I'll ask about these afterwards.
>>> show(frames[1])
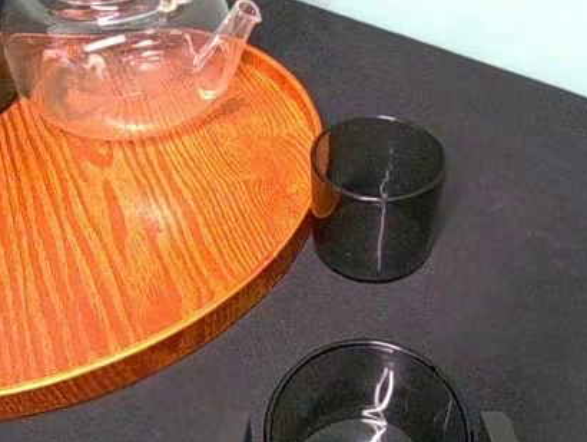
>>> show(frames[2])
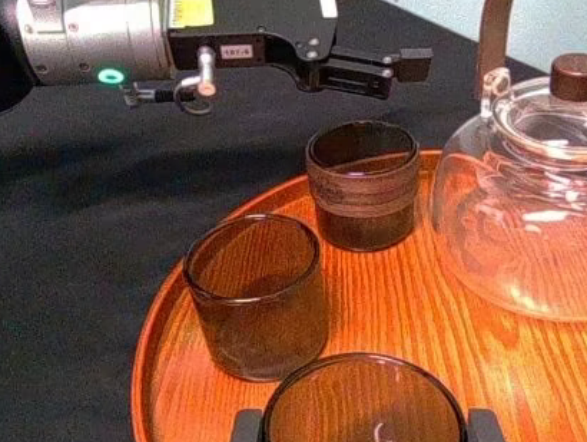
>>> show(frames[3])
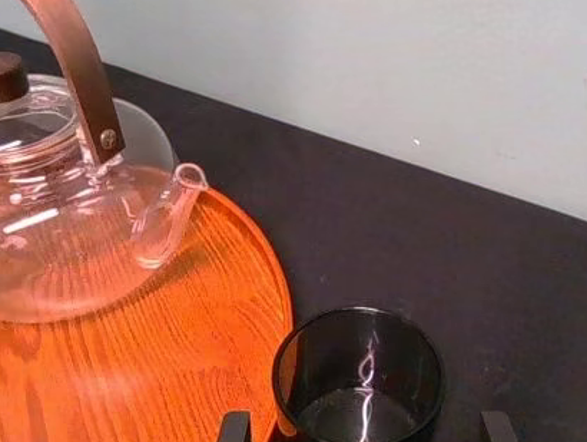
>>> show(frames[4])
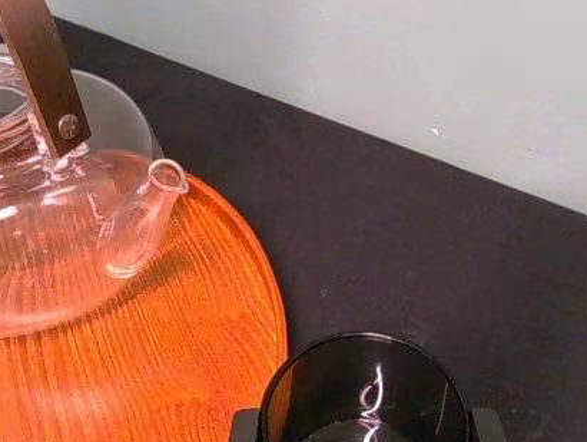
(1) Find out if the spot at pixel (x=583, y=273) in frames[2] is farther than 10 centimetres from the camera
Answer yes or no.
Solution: Yes
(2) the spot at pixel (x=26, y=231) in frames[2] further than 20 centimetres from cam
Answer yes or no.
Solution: Yes
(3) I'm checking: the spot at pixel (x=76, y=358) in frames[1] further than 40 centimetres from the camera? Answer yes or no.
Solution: No
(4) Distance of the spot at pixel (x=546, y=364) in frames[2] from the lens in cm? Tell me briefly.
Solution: It's 26.8 centimetres away.
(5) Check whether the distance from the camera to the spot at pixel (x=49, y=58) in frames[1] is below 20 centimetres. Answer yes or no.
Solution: No
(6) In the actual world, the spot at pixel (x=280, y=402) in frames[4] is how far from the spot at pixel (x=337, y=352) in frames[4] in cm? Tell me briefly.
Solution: Approximately 2.7 centimetres.
